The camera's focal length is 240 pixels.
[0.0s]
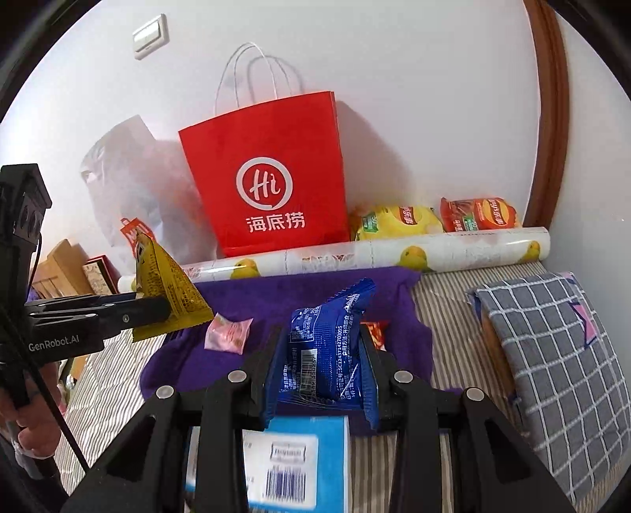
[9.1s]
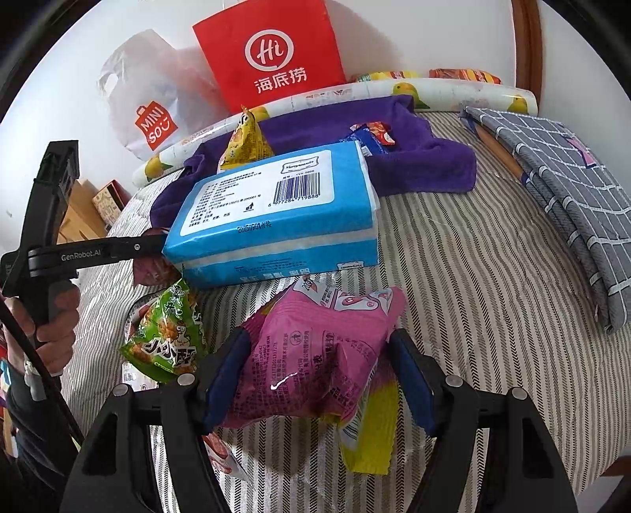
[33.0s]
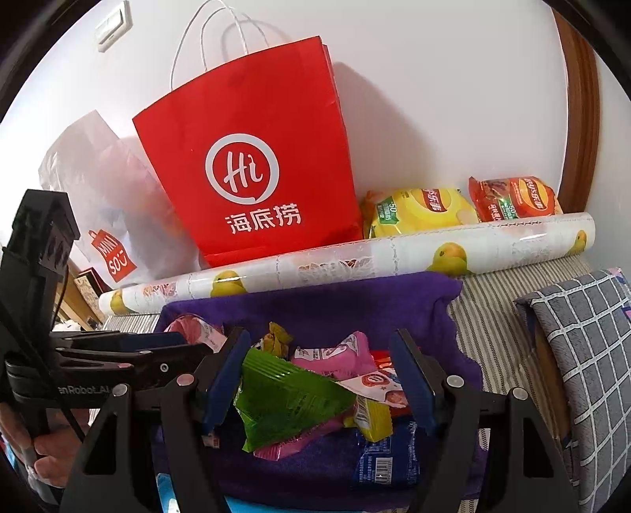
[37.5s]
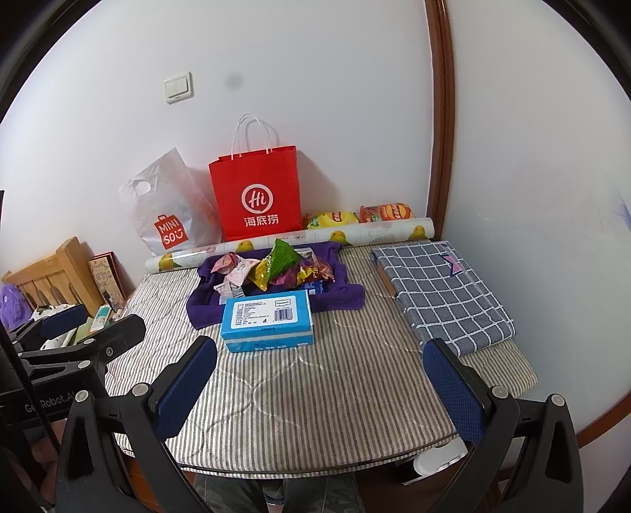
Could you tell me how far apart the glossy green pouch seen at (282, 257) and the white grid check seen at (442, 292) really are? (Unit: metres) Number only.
0.342
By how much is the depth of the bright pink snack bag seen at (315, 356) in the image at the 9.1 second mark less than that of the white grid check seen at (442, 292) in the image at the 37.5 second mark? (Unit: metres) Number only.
0.377
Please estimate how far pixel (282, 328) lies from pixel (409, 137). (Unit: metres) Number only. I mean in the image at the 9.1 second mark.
0.248
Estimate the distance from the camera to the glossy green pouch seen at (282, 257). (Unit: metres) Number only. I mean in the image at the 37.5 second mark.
0.476
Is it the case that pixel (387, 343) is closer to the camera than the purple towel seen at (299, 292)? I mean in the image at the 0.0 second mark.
yes
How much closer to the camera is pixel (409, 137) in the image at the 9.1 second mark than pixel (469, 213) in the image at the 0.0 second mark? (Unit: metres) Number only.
0.156
